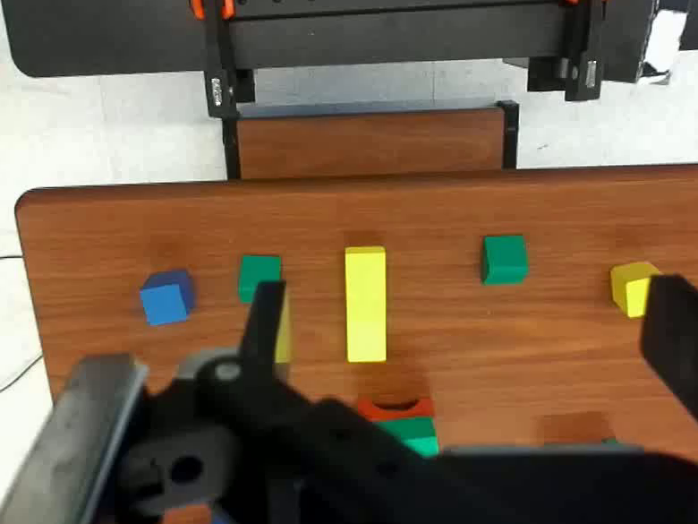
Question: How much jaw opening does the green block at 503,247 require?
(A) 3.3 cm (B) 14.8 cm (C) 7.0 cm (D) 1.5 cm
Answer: (A)

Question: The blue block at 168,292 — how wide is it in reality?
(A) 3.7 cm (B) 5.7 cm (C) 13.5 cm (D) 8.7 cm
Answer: (A)

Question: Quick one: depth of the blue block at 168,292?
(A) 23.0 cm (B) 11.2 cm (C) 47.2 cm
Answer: (C)

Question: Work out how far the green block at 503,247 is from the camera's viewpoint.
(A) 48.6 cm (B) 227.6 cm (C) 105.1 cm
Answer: (A)

